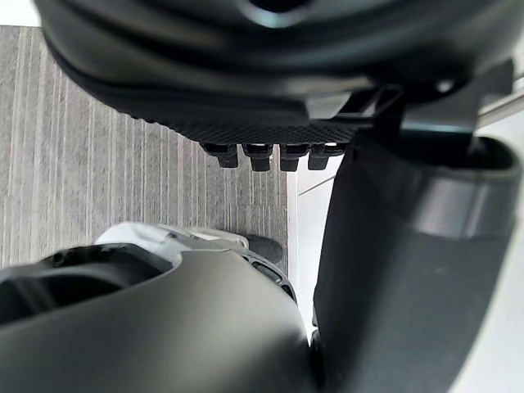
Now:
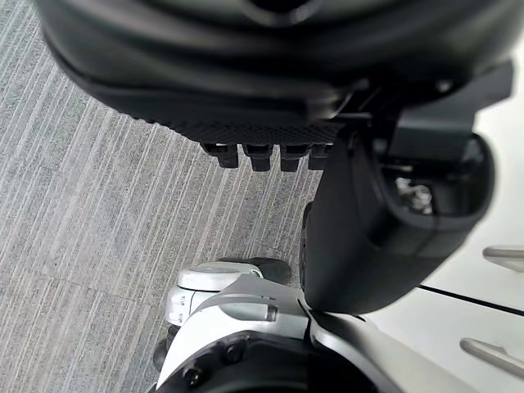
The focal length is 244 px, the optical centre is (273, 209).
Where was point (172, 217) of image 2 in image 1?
[141, 204]
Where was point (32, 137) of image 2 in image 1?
out of view
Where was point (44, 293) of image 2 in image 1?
hidden
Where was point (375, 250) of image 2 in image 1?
on the gripper
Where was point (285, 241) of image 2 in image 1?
[259, 194]
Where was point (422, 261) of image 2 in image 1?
on the gripper
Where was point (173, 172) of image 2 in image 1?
[126, 160]
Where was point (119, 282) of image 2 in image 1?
hidden
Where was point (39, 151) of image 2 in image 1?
out of view
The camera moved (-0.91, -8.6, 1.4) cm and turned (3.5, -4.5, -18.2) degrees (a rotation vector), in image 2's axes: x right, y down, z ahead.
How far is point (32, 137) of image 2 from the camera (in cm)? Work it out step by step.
Match in image 1: out of view, so can't triangulate
Depth ≈ 57.4 cm
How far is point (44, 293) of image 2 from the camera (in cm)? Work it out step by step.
Match in image 1: hidden, so can't triangulate
Depth ≈ 55.5 cm
